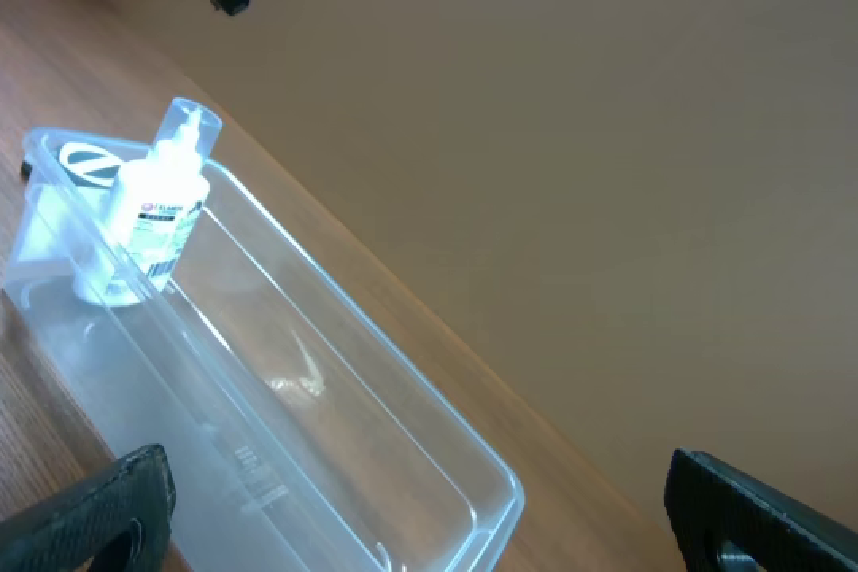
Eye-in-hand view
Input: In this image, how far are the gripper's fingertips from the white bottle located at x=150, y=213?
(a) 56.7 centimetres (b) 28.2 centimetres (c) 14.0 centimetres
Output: b
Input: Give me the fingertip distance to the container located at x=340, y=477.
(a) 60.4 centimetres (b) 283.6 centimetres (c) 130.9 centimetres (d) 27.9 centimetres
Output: d
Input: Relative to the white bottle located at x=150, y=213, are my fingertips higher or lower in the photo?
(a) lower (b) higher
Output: a
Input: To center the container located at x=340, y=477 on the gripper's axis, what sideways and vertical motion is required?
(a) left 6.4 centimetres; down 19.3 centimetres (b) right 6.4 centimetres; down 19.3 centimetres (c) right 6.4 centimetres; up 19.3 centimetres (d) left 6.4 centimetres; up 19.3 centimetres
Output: a
